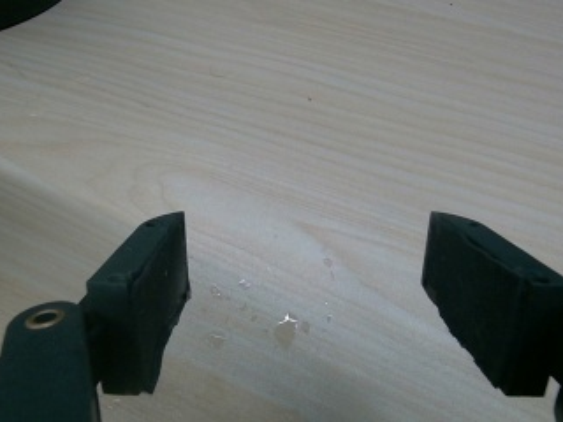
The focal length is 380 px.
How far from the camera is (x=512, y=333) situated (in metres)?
0.07

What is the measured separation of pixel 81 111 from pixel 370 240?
16.6 centimetres

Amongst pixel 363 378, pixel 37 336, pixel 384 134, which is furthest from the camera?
pixel 384 134

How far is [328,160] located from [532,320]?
131 millimetres

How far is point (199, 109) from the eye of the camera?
20.9 centimetres

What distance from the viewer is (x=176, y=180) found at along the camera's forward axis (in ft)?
0.58

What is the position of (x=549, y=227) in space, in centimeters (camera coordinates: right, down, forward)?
(11.9, 0.7, 17.1)

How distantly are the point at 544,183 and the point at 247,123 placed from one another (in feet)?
0.49

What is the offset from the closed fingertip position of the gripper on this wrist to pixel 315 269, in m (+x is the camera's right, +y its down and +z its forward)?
(0.007, 0.017, 0.040)

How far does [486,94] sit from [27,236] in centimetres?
25.2

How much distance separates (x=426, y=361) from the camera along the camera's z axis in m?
0.13

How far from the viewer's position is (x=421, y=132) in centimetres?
20.5

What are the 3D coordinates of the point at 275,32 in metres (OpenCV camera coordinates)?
(-0.004, -0.123, 0.261)

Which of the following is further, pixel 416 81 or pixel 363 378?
pixel 416 81

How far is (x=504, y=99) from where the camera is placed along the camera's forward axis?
226mm

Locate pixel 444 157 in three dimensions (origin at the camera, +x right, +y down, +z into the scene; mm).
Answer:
(82, -27, 194)

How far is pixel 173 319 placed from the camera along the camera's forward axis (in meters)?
0.09

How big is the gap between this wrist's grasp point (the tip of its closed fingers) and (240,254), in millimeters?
50

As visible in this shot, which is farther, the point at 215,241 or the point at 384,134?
the point at 384,134

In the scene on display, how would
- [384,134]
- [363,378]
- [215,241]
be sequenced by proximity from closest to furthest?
[363,378], [215,241], [384,134]

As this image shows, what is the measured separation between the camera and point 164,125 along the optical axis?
0.655ft

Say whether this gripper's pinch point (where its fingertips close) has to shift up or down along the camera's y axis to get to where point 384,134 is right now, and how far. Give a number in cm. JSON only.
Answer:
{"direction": "up", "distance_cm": 4.7}

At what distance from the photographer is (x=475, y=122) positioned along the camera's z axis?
212 millimetres

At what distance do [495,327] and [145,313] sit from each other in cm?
6.7

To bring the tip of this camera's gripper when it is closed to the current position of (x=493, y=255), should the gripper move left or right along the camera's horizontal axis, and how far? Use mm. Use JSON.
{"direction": "right", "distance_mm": 36}

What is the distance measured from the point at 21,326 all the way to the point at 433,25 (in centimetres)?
30.5

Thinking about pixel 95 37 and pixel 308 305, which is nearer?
pixel 308 305
